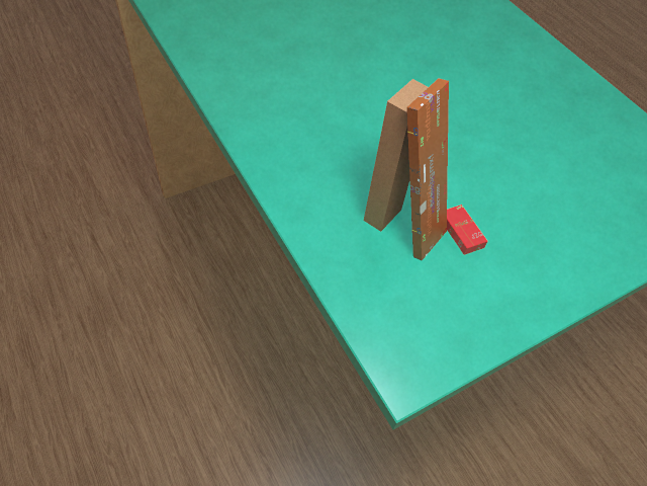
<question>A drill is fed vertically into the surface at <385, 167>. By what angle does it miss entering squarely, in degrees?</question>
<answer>90 deg</answer>
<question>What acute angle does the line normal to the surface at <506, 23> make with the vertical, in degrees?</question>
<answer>0 deg</answer>
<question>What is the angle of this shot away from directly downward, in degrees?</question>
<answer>36 deg</answer>
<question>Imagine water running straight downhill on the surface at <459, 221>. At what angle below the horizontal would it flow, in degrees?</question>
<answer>0 deg</answer>
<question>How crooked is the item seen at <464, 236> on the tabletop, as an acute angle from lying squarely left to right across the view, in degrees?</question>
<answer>66 deg</answer>
